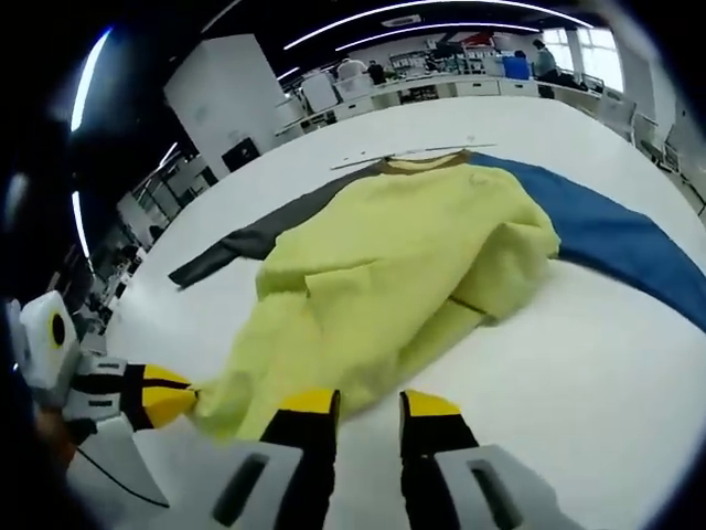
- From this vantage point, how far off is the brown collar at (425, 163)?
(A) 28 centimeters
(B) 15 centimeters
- A
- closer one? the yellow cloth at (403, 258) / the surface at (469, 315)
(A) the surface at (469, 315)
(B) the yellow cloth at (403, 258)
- A
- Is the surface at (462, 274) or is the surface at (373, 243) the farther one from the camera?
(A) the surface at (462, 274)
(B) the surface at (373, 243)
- B
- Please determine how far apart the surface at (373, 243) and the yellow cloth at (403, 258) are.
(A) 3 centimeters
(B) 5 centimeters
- B
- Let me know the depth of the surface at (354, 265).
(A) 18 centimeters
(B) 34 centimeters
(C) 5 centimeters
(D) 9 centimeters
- A
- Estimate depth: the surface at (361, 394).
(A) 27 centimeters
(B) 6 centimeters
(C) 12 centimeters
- C
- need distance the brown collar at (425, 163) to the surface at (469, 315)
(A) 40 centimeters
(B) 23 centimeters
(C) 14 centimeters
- B
